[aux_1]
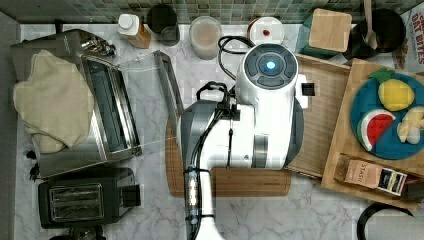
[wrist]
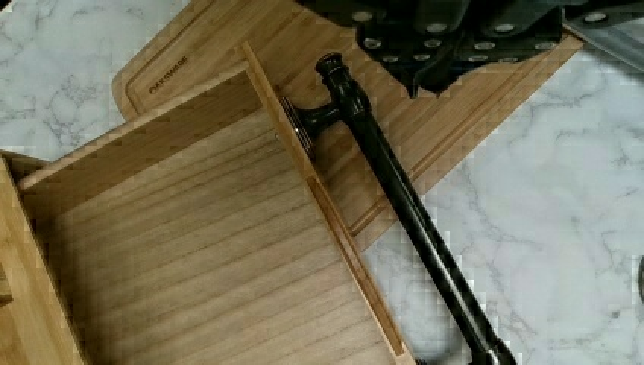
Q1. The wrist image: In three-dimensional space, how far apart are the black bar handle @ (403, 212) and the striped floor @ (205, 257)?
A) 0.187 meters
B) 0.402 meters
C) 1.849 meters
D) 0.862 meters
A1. A

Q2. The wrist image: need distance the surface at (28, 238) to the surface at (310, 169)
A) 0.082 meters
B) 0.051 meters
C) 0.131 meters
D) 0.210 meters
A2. D

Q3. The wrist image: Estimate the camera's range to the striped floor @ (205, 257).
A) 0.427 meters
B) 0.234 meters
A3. A

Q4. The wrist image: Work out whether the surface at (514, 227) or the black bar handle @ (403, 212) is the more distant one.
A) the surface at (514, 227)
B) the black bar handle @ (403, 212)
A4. A

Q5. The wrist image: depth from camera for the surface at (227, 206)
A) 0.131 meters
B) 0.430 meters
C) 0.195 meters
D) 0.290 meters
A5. B

